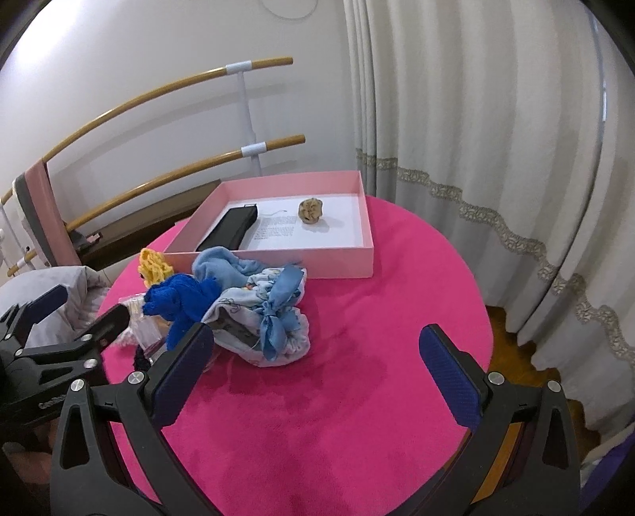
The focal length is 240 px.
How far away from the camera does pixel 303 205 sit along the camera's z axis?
15.00 inches

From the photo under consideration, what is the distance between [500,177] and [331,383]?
1.00m

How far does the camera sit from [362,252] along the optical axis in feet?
0.91

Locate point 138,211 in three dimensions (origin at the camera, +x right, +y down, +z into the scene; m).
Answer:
(-1.184, -0.288, 1.325)

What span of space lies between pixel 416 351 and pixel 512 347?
110.2 centimetres

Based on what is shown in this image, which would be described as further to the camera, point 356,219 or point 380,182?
point 380,182

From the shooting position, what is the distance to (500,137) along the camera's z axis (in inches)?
25.42

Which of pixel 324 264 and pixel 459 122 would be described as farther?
pixel 459 122

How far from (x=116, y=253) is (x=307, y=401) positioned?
1545 millimetres

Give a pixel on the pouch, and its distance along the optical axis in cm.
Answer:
(274, 317), 18.3 cm

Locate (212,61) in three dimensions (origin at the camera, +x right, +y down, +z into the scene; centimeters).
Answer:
(-61.5, -116.4, 103.6)

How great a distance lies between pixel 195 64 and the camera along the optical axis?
1.00 meters

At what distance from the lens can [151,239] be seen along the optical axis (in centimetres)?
121.9

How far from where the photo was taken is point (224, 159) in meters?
1.16

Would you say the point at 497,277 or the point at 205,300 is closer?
the point at 205,300

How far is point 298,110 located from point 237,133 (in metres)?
0.44

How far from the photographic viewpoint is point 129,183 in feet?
4.05

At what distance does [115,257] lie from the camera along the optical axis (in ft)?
3.77
